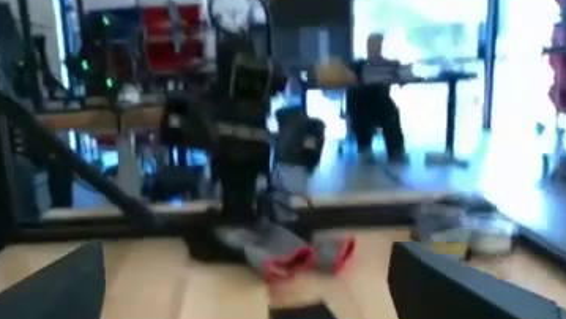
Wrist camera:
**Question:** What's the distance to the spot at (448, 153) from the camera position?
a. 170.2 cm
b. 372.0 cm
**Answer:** b.

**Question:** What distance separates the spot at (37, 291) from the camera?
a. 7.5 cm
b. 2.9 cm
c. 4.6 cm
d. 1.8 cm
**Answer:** a.

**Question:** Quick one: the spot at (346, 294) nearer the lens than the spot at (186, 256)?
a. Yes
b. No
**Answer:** a.

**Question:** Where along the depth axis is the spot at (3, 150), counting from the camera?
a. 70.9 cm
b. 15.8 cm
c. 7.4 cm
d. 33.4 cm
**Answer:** a.

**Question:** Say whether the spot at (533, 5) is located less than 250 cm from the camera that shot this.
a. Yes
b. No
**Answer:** b.

